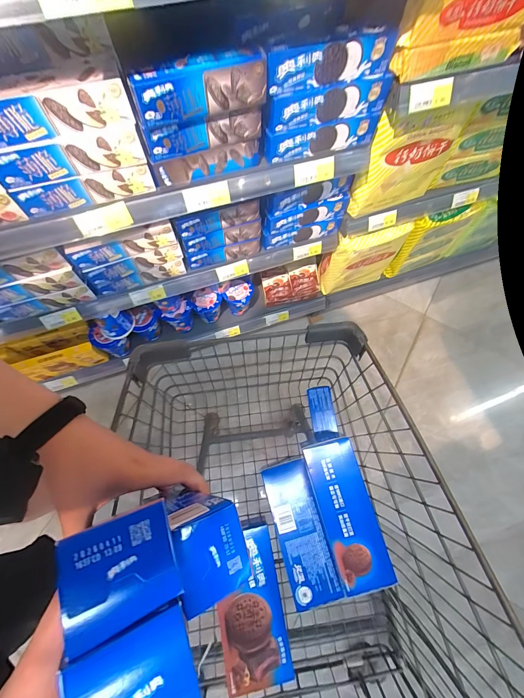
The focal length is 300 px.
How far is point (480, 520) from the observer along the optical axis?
3.264 feet

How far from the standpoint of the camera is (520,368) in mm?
1124

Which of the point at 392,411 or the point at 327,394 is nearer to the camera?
the point at 327,394

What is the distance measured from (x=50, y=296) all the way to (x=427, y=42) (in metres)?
0.850

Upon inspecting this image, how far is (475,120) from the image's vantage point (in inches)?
26.51

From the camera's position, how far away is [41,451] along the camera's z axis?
0.267 meters

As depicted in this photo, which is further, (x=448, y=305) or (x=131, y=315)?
(x=448, y=305)

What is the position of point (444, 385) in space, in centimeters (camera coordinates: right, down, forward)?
(69.7, 14.1, 114.3)

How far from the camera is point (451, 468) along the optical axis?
3.540 feet

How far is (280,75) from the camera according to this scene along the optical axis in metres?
0.447

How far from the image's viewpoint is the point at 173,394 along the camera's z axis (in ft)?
2.102

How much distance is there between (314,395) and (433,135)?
0.601 meters

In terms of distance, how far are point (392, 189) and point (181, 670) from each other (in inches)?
34.45

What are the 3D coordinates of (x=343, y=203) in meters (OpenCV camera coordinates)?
(0.203, -0.364, 0.747)

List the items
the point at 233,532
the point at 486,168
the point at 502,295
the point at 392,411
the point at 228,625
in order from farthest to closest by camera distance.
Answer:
the point at 502,295 → the point at 392,411 → the point at 486,168 → the point at 228,625 → the point at 233,532

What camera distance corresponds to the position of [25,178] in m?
0.451

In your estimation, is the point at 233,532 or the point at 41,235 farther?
the point at 41,235

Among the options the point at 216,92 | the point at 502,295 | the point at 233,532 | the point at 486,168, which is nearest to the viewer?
the point at 233,532

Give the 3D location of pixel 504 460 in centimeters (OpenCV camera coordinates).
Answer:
(86.7, 39.9, 106.7)

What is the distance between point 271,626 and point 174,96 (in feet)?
2.687

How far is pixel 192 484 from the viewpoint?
11.63 inches

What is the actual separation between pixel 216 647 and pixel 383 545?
38.6cm

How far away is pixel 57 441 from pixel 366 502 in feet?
1.502
